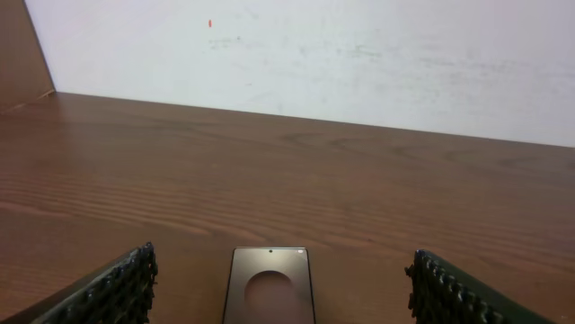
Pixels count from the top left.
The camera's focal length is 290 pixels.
Input: Is the gripper more to the left than the phone is?
Output: no
Input: How far into the scene is the phone, counting from the camera? I need it in centimetres.
Output: 27.5
